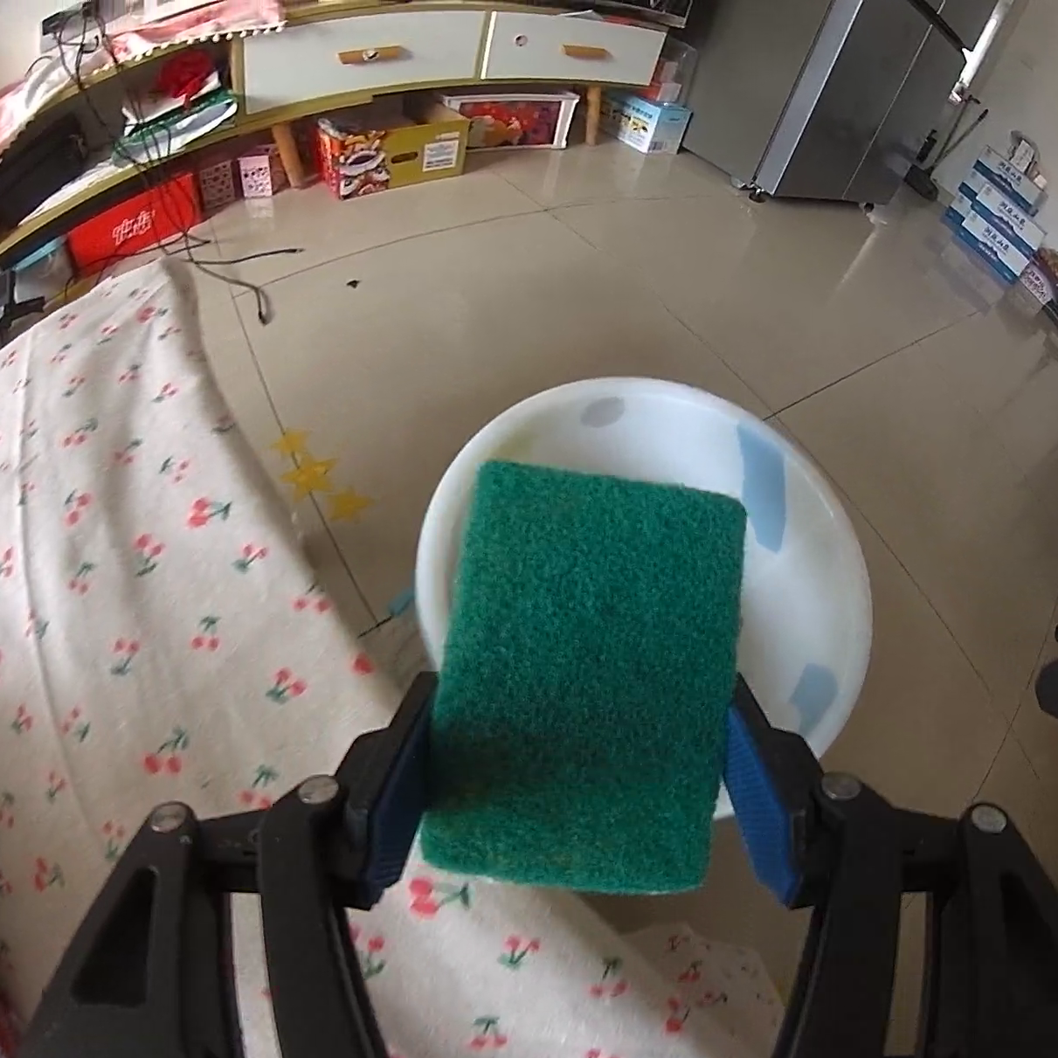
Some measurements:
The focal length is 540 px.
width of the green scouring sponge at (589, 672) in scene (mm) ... 55
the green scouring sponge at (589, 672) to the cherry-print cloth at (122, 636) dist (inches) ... 6.3
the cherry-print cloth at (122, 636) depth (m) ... 0.131
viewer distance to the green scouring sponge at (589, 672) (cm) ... 9.8
